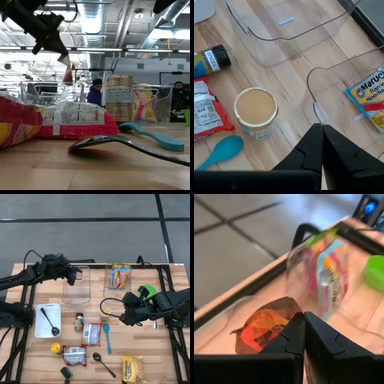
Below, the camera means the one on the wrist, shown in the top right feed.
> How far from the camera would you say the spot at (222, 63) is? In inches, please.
14.8in
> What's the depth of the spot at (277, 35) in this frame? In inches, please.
18.0in
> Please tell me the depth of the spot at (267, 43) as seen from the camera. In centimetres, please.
32.9cm
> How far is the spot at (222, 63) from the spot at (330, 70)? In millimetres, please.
229mm
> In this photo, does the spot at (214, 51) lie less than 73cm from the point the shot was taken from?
yes
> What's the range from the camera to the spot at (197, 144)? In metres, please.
0.343m
